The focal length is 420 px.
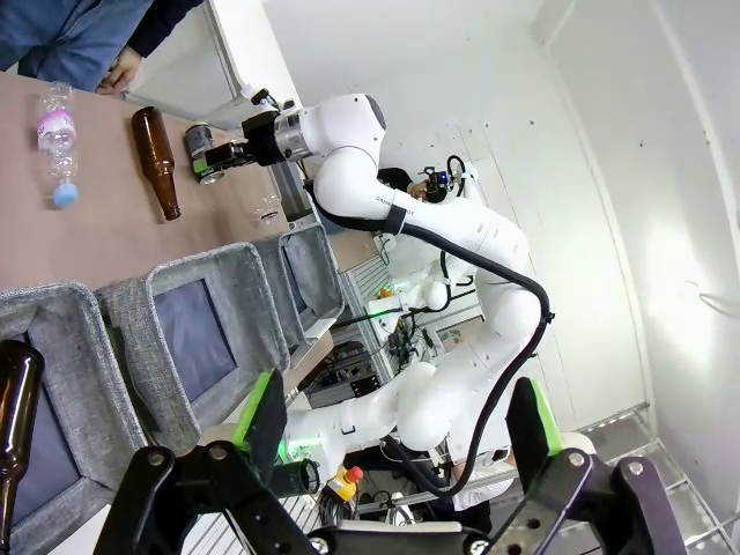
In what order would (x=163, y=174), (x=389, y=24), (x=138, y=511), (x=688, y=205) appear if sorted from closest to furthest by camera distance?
1. (x=138, y=511)
2. (x=163, y=174)
3. (x=688, y=205)
4. (x=389, y=24)

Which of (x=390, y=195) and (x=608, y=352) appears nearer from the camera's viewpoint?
(x=390, y=195)

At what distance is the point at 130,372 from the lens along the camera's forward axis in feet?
1.365

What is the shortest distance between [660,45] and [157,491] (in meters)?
2.462

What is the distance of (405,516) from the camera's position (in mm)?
1153

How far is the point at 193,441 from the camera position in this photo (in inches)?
16.62

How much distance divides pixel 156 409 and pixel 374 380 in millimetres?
1792

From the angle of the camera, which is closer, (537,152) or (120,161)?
(120,161)

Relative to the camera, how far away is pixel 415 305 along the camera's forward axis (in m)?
2.478

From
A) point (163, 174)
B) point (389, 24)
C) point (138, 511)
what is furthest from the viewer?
point (389, 24)

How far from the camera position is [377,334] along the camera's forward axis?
2084mm

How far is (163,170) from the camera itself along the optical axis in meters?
0.590

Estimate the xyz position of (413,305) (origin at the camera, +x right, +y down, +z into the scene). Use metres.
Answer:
(0.256, 0.131, 2.466)

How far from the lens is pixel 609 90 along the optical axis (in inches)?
88.99

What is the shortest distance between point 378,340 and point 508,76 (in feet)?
8.181

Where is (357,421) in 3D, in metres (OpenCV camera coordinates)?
(-0.028, 0.319, 0.937)

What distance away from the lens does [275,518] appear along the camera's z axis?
0.255 feet

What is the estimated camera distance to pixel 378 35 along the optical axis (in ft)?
8.606

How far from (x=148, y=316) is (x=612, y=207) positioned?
3.400 meters

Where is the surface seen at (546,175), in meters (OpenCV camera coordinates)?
(1.440, -0.885, 3.142)

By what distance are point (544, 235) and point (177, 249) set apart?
313.4 cm

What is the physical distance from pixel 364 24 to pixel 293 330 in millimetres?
2515

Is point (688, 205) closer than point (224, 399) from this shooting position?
No
